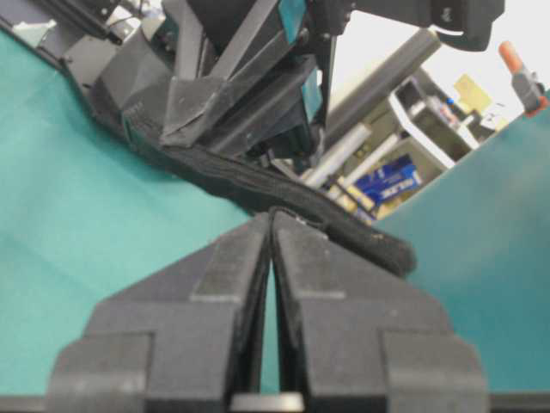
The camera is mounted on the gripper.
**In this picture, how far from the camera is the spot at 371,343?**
Roughly 3.1 inches.

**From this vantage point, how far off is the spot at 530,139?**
About 27.8 inches.

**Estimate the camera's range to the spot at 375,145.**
Depth: 94.1 inches.

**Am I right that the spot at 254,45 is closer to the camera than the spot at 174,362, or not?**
no

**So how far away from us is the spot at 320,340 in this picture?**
That's 3.3 inches.

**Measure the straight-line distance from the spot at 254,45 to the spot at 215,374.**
My estimate is 8.2 inches.

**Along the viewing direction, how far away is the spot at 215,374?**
The spot at 215,374 sits about 3.0 inches away.

